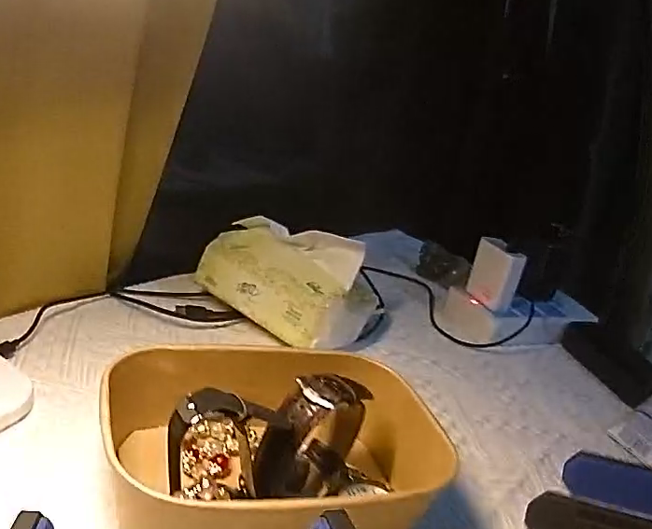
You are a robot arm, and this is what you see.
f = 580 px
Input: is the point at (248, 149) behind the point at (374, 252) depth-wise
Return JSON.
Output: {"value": false}
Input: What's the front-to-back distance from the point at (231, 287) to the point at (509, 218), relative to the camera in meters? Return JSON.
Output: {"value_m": 0.694}
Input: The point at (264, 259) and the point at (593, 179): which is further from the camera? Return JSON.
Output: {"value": "point at (593, 179)"}
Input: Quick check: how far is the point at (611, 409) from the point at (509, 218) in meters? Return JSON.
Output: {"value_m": 0.696}
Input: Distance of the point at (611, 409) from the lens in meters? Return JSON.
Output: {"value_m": 0.470}
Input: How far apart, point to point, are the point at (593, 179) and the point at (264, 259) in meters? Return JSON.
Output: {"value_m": 0.832}
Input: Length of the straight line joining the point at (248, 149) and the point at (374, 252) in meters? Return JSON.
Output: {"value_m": 0.196}
